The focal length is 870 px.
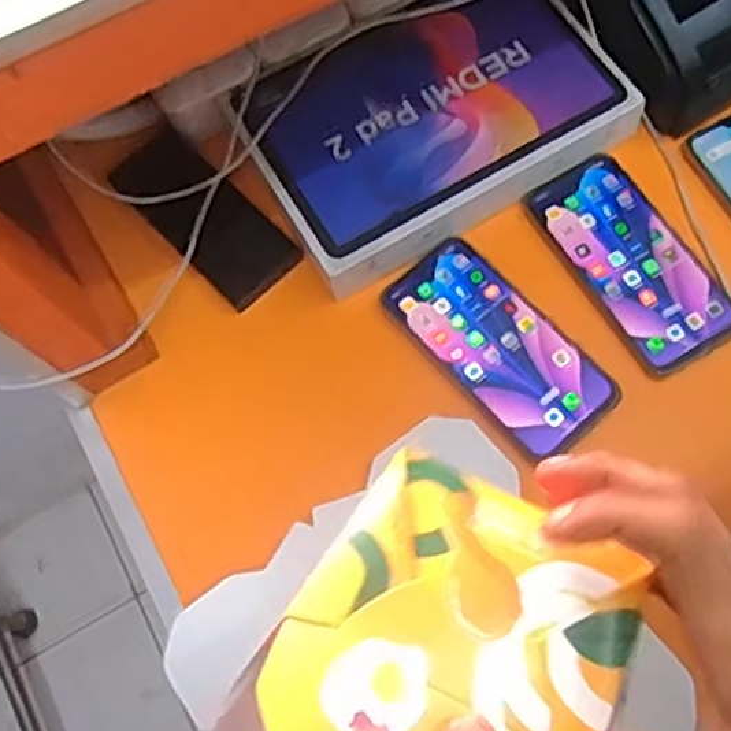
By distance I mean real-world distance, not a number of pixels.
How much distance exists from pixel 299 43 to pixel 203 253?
0.181m

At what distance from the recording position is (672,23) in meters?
0.591

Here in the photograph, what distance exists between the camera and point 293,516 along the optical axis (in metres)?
0.584

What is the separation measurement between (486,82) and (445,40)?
0.049 metres

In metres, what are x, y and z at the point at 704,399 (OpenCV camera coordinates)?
(0.231, 0.023, 0.578)

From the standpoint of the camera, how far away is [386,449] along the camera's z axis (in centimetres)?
58.8

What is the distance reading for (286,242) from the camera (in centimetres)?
64.5

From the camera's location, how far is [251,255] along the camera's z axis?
64.3 cm

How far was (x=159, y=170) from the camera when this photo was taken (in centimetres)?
69.0

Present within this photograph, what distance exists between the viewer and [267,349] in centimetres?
62.9

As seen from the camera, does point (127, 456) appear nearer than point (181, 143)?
Yes

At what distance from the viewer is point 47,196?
25.84 inches

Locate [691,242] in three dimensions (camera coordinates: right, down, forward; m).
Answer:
(0.238, -0.089, 0.615)

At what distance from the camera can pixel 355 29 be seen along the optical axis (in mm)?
654

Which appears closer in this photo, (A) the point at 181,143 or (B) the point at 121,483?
(B) the point at 121,483

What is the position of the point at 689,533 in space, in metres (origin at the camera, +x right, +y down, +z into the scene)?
(0.092, 0.048, 0.241)

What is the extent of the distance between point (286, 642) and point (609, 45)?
1.764 feet

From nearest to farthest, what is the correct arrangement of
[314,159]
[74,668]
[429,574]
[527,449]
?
[429,574] < [527,449] < [314,159] < [74,668]

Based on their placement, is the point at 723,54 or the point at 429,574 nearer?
the point at 429,574

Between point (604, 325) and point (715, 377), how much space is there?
0.083 m

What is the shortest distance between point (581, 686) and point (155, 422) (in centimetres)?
42.2

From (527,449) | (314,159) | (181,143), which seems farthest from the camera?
(181,143)

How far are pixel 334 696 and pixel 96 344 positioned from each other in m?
0.381
